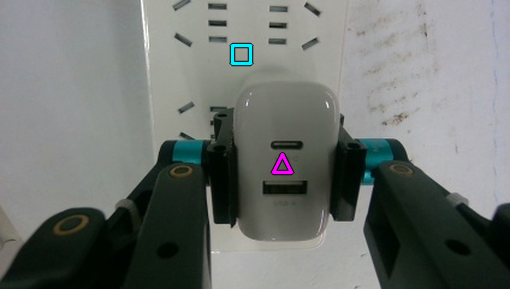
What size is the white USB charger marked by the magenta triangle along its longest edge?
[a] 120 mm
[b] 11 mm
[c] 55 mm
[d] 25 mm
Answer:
[c] 55 mm
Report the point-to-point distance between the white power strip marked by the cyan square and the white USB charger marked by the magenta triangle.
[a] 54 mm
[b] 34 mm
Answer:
[a] 54 mm
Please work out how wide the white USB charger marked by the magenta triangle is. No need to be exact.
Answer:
31 mm
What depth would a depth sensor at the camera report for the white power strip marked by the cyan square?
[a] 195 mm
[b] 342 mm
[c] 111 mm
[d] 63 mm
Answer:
[c] 111 mm
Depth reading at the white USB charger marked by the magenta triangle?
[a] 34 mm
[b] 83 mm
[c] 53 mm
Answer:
[b] 83 mm
